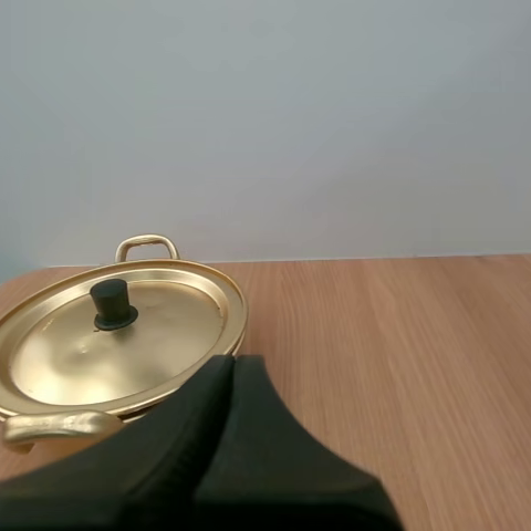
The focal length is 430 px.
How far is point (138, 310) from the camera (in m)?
0.282
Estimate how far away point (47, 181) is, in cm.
46.7
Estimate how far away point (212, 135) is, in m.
0.436
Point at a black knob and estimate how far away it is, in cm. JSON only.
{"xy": [113, 305], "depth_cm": 25.9}
